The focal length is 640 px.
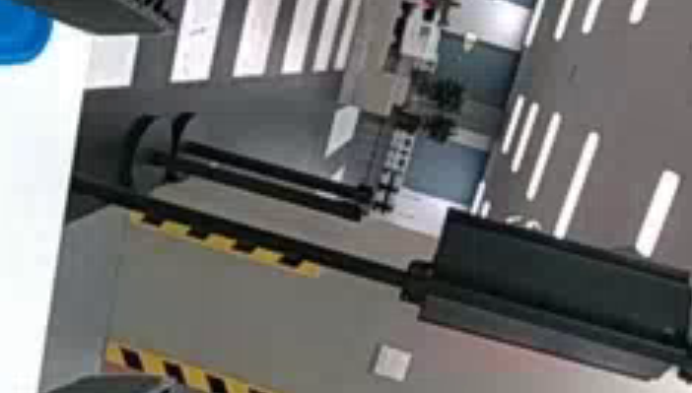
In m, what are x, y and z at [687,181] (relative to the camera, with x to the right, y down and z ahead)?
(2.110, -0.092, 3.772)

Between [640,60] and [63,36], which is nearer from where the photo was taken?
[63,36]

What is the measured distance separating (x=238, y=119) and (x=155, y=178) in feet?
3.065

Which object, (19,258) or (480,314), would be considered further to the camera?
(480,314)

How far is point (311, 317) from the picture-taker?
244.6cm

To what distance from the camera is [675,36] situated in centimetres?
463.1

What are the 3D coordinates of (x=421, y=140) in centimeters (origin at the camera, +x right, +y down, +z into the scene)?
(117.6, -86.2, 980.5)

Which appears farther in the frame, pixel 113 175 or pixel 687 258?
pixel 687 258

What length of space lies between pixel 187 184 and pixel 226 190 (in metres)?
0.154

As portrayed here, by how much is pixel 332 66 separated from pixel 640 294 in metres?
4.029

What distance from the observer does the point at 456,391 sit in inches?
94.56

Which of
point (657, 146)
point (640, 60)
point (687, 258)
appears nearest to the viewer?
point (687, 258)

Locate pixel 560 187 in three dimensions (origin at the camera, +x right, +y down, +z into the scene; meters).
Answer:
(2.251, -0.093, 6.539)

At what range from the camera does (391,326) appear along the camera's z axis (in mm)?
2402

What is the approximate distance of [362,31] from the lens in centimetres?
602.3

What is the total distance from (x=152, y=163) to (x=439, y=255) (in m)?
1.276

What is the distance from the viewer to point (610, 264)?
168.4 cm

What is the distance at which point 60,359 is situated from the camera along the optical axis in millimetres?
2296

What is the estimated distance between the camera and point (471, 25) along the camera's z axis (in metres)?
9.490

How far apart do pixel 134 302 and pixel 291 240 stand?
1107mm

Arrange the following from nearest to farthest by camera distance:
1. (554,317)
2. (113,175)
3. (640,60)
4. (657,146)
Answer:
(554,317), (113,175), (657,146), (640,60)

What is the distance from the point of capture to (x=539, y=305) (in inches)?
65.08

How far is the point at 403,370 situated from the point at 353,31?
402.6 cm
